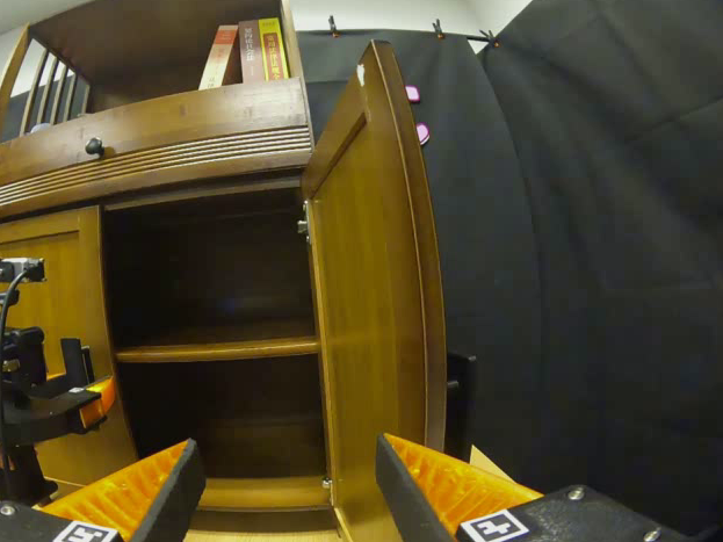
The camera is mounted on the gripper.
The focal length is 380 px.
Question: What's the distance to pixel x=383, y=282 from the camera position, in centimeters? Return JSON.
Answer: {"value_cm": 20.8}

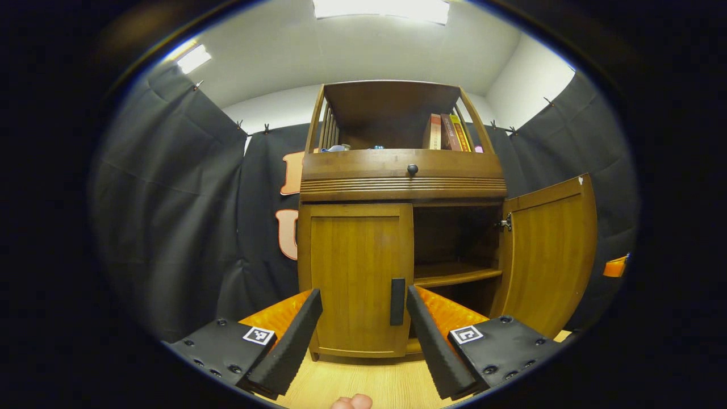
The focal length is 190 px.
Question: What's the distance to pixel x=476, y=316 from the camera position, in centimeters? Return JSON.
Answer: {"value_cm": 8.0}

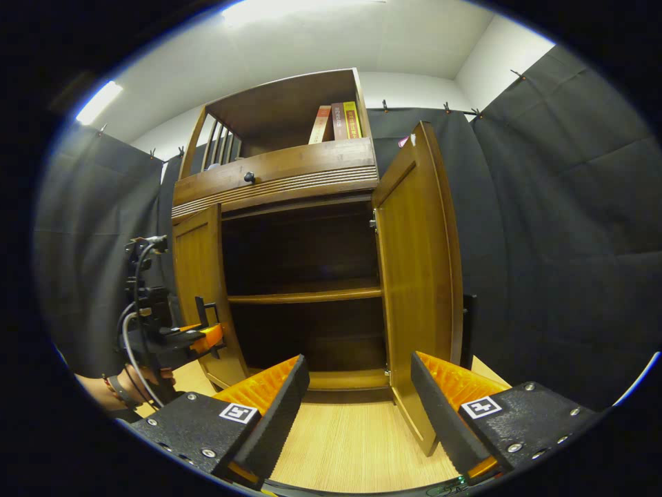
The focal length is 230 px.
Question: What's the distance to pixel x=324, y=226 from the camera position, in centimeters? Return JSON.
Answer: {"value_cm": 84.3}

